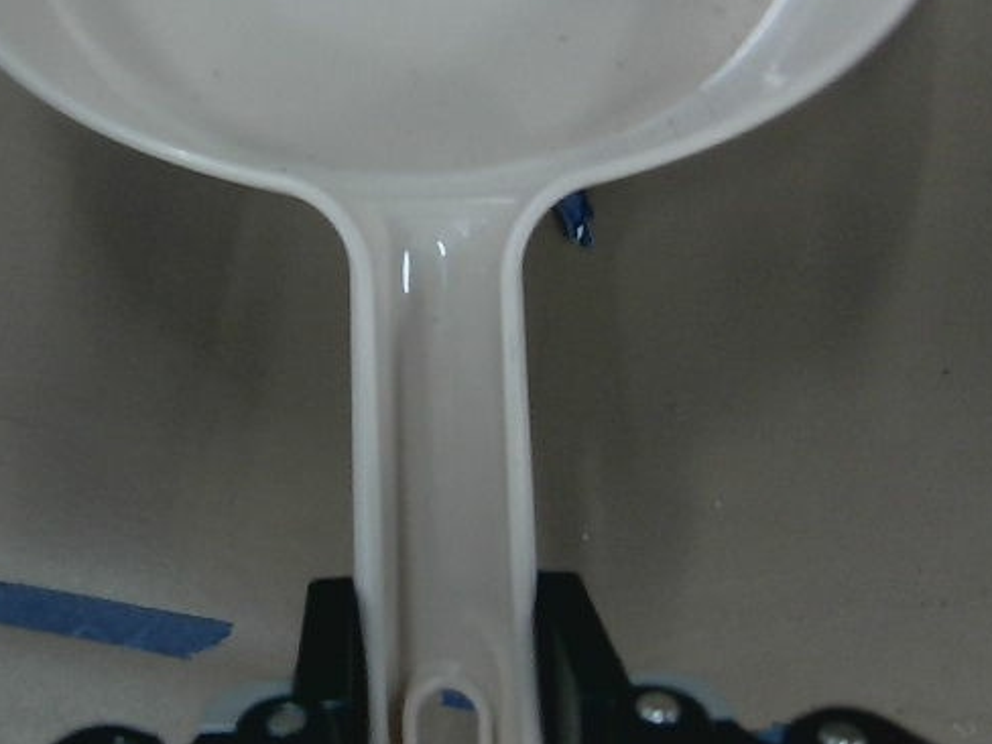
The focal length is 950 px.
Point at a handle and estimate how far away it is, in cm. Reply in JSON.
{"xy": [442, 425], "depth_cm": 16.1}
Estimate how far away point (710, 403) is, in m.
0.221
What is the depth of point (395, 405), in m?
0.161
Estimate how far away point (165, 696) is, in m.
0.221
